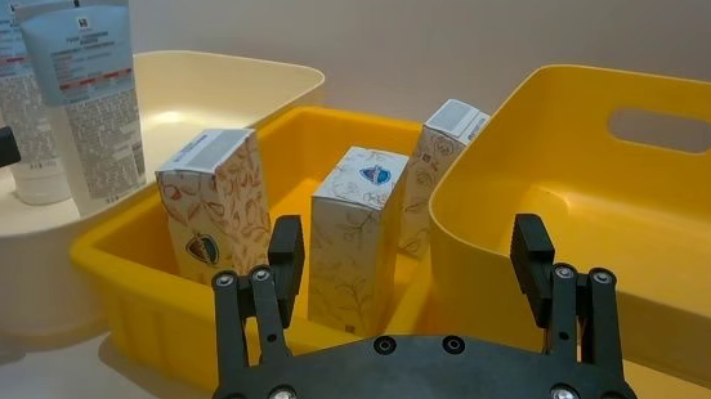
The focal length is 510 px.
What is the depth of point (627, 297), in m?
0.162
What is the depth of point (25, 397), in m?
0.258
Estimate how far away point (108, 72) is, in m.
0.351
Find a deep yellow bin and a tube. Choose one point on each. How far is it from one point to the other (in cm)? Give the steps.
Deep yellow bin: at (160, 313), depth ≈ 23.2 cm
Tube: at (76, 39), depth ≈ 33.0 cm
Gap in the image plane ≈ 17.5 cm
Depth gap = 33.0 - 23.2 = 9.8 cm
Straight-line distance = √(gap in the image plane² + depth gap²) = √(17.5² + 9.8²) = 20.1 cm
